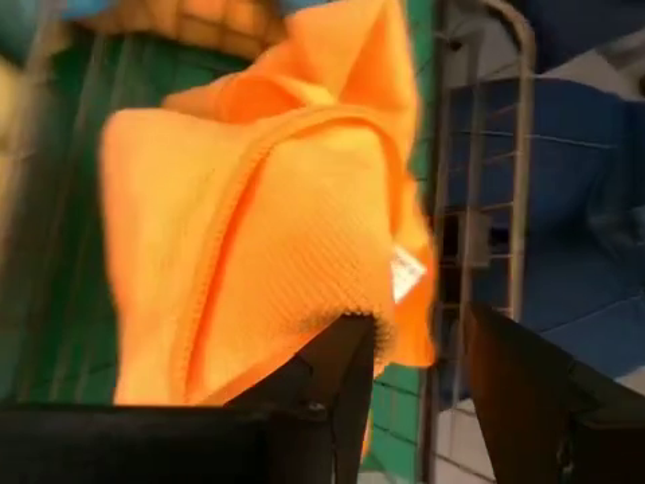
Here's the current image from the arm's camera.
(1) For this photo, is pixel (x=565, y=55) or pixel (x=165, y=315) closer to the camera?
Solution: Closer: pixel (x=165, y=315)
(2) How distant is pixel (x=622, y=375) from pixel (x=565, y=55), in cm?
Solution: About 70.9 cm, straight-line.
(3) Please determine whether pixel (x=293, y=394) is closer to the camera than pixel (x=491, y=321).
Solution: yes
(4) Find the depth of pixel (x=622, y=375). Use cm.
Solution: About 44.7 cm from the camera.
